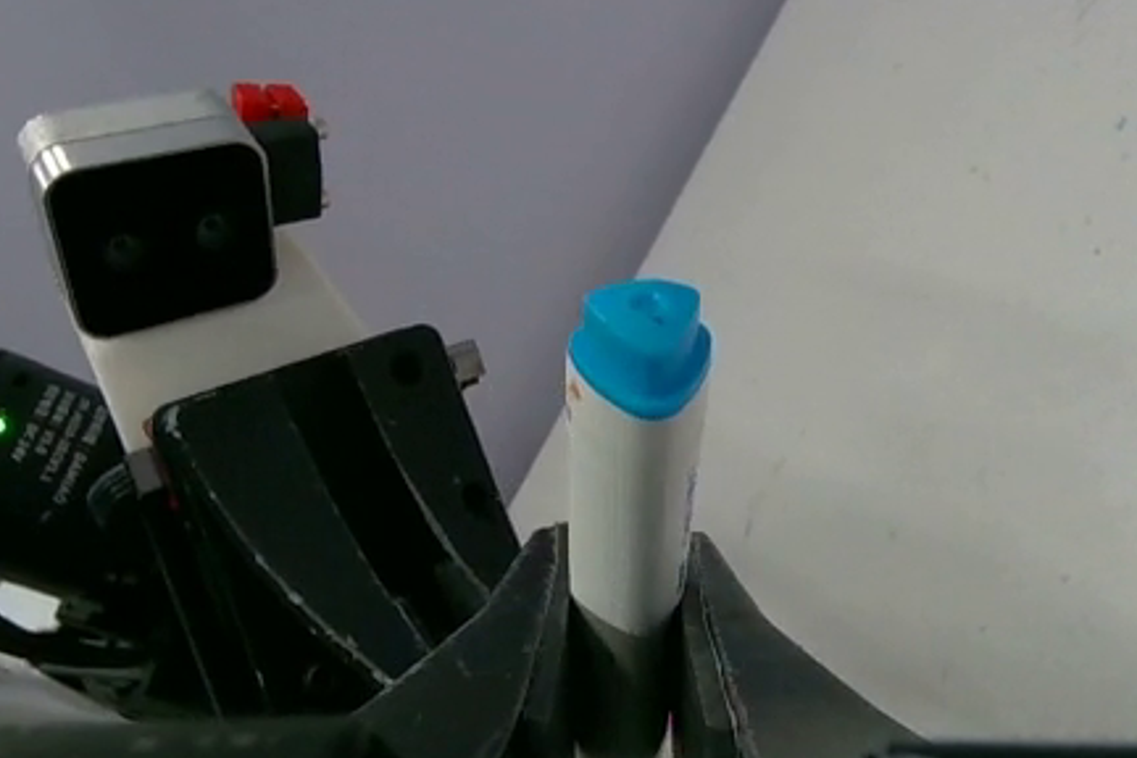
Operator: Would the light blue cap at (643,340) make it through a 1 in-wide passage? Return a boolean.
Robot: true
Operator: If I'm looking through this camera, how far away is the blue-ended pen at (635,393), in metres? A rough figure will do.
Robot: I'd estimate 0.09 m.
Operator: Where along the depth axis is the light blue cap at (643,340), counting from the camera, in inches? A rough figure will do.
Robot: Roughly 4 in.
